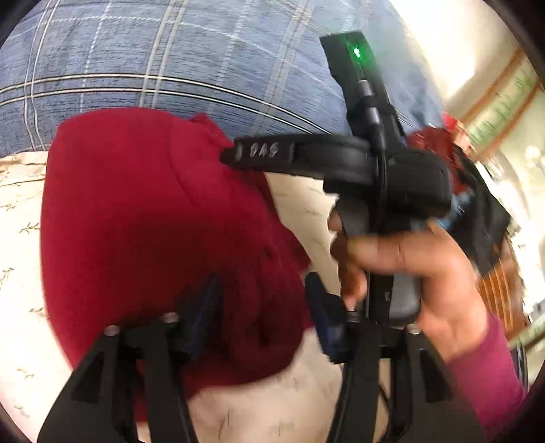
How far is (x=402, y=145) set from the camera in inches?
3.31

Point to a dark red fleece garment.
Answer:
(143, 222)

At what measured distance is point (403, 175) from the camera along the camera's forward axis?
0.269 feet

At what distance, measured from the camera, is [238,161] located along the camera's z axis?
0.427 feet

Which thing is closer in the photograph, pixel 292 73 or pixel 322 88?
pixel 292 73

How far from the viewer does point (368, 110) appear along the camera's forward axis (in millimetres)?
92

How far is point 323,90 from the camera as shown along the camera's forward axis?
279mm

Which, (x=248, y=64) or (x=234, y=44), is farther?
(x=248, y=64)

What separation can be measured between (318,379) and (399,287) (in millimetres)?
119

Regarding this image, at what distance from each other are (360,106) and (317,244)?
178 millimetres

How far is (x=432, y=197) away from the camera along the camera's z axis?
0.073 meters

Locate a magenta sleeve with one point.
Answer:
(484,375)

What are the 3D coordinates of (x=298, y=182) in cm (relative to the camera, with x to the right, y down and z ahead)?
(5.4, -6.1, 31.1)

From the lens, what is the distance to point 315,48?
22.3 centimetres

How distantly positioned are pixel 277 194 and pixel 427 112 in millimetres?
638

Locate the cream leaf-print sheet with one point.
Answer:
[20,211]

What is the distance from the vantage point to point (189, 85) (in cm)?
19.1

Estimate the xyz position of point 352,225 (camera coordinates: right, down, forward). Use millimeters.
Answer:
(51, 1, 113)

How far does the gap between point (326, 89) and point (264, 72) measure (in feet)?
0.387

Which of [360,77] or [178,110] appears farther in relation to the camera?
[178,110]
